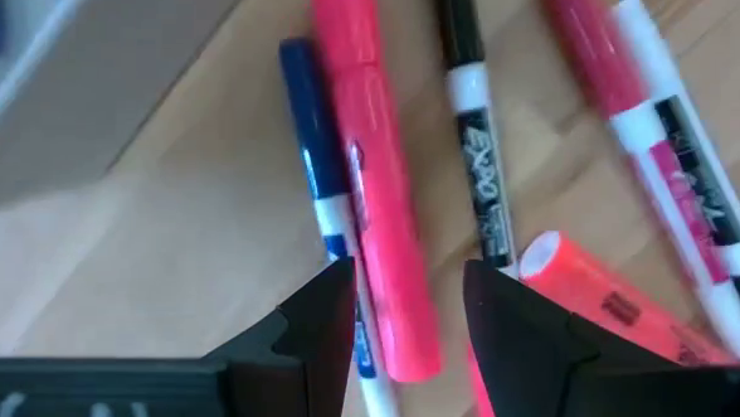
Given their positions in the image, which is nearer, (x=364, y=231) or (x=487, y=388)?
(x=487, y=388)

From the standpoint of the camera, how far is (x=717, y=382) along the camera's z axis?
0.04m

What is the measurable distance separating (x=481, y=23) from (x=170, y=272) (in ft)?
0.42

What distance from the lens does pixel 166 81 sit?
121mm

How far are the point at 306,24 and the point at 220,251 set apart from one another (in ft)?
0.25

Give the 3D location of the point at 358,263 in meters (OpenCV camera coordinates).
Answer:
(-0.003, 0.017, 0.123)

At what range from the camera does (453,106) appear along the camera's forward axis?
0.391 ft

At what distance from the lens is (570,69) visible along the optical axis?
0.12 m

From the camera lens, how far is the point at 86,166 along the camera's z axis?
119mm

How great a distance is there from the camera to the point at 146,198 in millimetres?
135

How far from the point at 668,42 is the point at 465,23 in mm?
63

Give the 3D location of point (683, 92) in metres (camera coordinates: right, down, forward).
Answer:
(0.091, -0.034, 0.115)

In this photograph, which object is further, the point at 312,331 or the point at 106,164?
the point at 106,164

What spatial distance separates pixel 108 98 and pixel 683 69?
0.531ft

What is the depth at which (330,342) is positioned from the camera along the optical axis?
2.76 inches

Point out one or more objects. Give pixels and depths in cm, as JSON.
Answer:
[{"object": "orange highlighter", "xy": [604, 292], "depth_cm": 11.7}, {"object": "pink highlighter", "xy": [378, 194], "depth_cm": 11.6}, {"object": "blue-and-white marker", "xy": [315, 142], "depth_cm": 11.8}]

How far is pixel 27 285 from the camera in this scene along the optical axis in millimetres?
142
